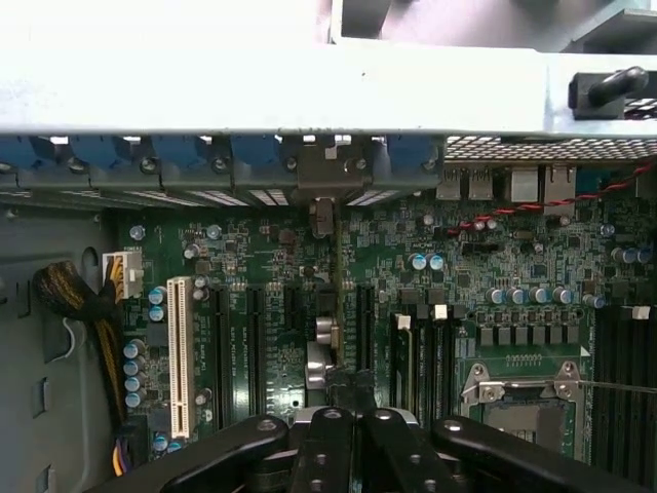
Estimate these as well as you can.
Q: What depth would a depth sensor at the camera report for the spot at (259, 377)?
1. 9.1 inches
2. 4.2 inches
3. 1.9 inches
A: 1.
Q: What distance is the spot at (580, 309) from the camera at?
1. 9.4 inches
2. 19.2 inches
A: 1.
Q: Does the spot at (432, 148) or the spot at (276, 16) sit farther from the camera?
1. the spot at (432, 148)
2. the spot at (276, 16)
A: 2.
Q: Tell which is farther away: the spot at (207, 57) or the spot at (274, 32).
1. the spot at (274, 32)
2. the spot at (207, 57)
A: 1.
Q: Work out how far the spot at (125, 127) is from the camera's viewpoint.
1. 3.0 inches
2. 1.6 inches
A: 1.
